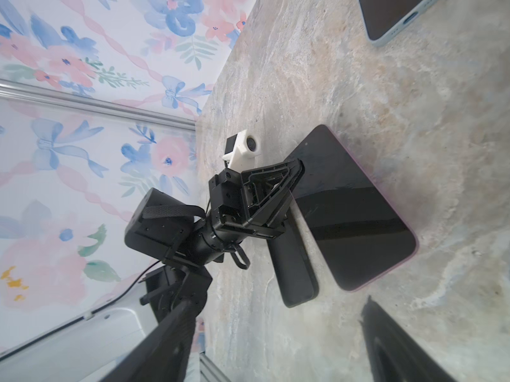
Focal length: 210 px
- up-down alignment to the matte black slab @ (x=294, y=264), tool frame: 0.138 m down
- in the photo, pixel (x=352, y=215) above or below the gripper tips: Above
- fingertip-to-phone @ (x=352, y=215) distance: 0.121 m
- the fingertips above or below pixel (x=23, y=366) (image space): Above
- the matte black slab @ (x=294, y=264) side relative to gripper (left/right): Right
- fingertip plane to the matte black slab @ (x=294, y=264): 0.168 m
